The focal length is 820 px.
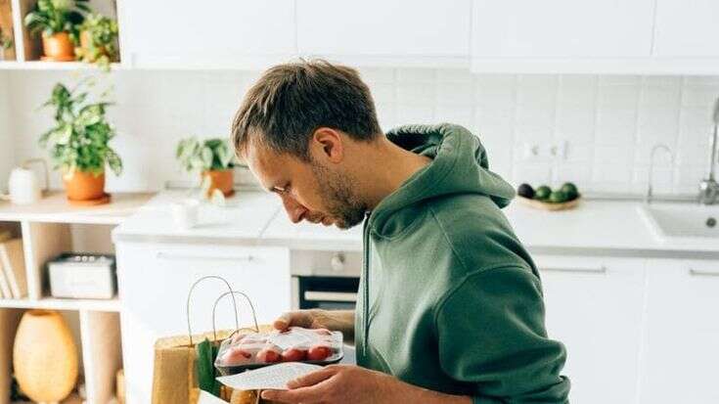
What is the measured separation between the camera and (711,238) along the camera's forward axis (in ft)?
8.46

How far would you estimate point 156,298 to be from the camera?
2770 mm

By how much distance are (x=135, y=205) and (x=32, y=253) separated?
40 centimetres

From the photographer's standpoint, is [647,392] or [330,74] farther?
[647,392]

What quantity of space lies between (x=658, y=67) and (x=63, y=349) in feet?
7.76

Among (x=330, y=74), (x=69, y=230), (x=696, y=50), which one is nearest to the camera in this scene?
(x=330, y=74)

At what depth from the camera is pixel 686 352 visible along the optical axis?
2.59 metres

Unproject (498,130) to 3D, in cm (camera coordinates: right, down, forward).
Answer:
(52, -27, 308)

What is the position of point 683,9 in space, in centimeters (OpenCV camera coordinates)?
(103, -61, 259)

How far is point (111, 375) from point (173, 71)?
3.96 feet

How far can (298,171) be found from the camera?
139cm

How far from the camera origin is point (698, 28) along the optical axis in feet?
8.50

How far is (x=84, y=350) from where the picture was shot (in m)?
3.03

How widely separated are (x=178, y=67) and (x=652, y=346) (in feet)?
6.00

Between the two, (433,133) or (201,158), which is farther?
(201,158)

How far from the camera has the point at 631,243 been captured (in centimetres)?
255

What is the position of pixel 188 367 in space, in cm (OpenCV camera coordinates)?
(-31, 30, 146)

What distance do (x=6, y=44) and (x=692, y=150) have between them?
2.53 meters

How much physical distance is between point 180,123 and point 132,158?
0.25 m

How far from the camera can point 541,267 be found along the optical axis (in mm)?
2566

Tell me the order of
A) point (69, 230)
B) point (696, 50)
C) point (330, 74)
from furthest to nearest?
point (69, 230) > point (696, 50) > point (330, 74)

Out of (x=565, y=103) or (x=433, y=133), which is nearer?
(x=433, y=133)

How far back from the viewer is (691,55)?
8.58 feet
